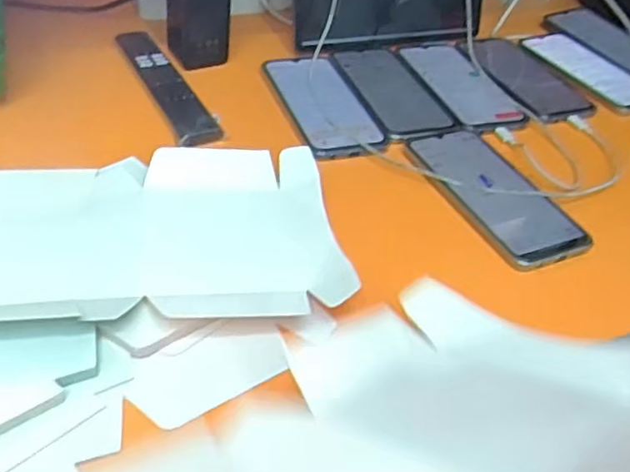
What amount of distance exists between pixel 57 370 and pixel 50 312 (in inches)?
1.75

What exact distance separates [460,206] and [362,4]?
31.1cm

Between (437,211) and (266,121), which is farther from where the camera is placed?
(266,121)

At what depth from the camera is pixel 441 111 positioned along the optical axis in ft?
2.094

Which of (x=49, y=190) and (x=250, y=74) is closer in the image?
(x=49, y=190)

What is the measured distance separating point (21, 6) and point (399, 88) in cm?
42.7

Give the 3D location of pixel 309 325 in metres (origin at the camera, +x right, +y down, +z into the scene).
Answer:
(-0.004, 0.058, 0.423)

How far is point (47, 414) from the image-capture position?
0.357 meters

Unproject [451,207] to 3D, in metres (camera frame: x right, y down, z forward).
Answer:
(0.114, -0.024, 0.538)

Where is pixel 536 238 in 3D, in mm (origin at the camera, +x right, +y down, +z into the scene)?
(175, 2, 515)

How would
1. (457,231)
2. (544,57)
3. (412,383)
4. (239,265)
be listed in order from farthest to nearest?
(544,57) > (457,231) > (239,265) > (412,383)

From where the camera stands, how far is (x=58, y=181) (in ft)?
1.595

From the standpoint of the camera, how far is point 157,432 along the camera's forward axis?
363 mm

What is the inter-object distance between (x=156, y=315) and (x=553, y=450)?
0.808 ft

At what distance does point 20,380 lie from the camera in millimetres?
364

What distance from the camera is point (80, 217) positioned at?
46.3cm

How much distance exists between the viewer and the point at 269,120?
2.012 ft

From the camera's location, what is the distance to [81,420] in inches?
14.13

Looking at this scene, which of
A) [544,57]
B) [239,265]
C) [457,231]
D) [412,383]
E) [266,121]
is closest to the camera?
[412,383]

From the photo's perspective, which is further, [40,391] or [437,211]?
[437,211]

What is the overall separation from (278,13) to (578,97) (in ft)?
1.227

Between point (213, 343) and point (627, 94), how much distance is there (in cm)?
55.5

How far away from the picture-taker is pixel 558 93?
77.5cm
